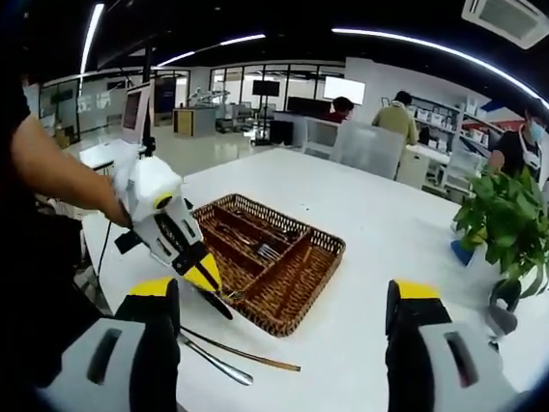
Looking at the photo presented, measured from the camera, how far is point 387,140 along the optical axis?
1.04 meters

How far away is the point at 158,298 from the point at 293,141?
4.91 meters

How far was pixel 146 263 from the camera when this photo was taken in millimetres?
377

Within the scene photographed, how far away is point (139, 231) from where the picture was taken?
20.7 centimetres

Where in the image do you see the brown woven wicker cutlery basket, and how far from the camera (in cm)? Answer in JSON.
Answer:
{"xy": [303, 278], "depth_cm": 39.5}

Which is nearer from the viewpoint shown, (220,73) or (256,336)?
(256,336)

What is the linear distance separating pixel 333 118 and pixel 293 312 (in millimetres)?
2301

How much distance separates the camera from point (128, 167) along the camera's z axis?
16.1 centimetres

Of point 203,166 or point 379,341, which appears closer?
point 379,341

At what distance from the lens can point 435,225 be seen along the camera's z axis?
0.59 meters

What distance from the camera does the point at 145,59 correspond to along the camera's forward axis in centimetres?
55.0

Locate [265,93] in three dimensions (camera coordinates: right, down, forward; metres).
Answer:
(-0.221, -2.509, 4.065)

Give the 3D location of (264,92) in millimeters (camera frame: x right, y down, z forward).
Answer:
(-243, -2528, 4053)

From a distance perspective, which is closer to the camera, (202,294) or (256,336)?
(256,336)

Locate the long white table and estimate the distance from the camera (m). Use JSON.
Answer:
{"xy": [374, 227], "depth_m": 0.575}

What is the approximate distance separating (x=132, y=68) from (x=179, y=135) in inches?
122.76

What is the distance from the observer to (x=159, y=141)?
450.2cm

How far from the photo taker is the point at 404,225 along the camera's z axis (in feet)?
1.93

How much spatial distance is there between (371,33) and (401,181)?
2.77m
